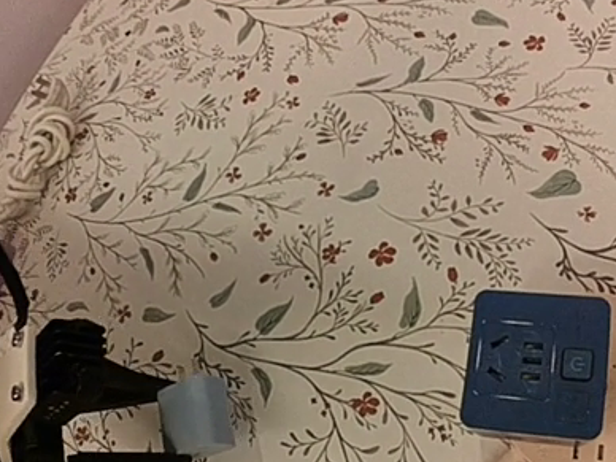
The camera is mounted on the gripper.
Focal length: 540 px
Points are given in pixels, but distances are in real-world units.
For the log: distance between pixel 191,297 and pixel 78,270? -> That's roughly 13.8 cm.
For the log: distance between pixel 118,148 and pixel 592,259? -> That's roughly 42.4 cm.
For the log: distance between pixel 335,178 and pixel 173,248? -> That's roughly 13.9 cm.
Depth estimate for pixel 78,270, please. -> 45.9 cm.
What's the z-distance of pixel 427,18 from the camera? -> Its depth is about 41.9 cm.
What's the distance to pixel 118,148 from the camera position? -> The camera is 50.5 cm from pixel 118,148.
